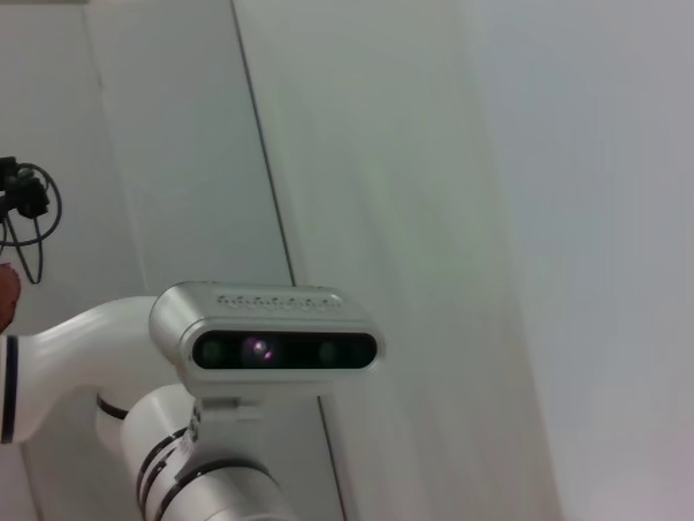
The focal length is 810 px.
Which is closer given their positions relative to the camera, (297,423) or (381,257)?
(381,257)

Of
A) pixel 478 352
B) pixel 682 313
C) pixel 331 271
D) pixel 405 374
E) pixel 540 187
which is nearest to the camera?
pixel 682 313

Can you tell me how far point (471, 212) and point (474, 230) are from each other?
2.7 cm

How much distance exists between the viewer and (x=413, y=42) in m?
1.199

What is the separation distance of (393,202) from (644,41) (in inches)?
30.09

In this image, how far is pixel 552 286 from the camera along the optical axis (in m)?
0.778

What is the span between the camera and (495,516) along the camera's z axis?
1228 millimetres

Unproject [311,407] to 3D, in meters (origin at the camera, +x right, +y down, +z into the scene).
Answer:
(-0.082, 0.338, 1.887)

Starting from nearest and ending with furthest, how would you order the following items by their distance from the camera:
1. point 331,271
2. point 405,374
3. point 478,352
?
point 478,352
point 405,374
point 331,271

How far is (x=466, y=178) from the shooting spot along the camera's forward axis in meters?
1.132

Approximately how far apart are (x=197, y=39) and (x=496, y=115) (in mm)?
1215

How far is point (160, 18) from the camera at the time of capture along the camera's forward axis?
185.2 cm

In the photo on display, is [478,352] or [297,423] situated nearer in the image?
[478,352]

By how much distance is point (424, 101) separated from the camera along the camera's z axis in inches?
47.23

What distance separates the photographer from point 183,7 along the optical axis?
1.863m

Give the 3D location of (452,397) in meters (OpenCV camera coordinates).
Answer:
(0.165, 0.215, 1.284)

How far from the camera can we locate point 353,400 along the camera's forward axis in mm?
1696

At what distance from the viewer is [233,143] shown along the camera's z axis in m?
1.846

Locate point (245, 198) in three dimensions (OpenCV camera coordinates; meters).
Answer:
(-0.231, -0.141, 1.845)

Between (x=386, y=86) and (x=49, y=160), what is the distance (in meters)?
0.860

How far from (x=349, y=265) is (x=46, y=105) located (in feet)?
2.557

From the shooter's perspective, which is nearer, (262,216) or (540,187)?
(540,187)

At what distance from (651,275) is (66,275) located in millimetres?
1405
